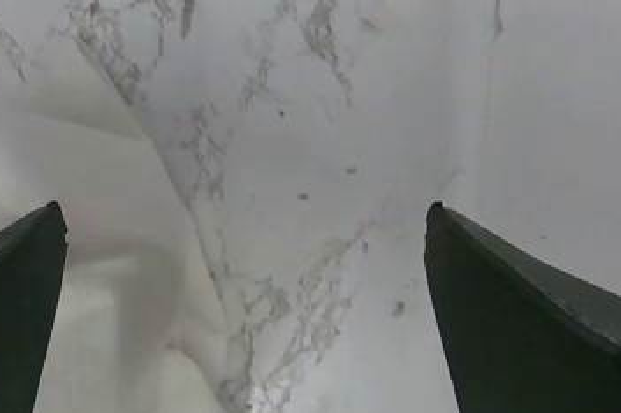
Prompt: How much more must the gripper move forward for its fingers to be level with the thin wrinkled white cloth t-shirt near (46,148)? Report lengths in centimeters. Number only.
Response: 10.0

Prompt: Quick one: is the thin wrinkled white cloth t-shirt leftward of the tool tip?
Response: Yes

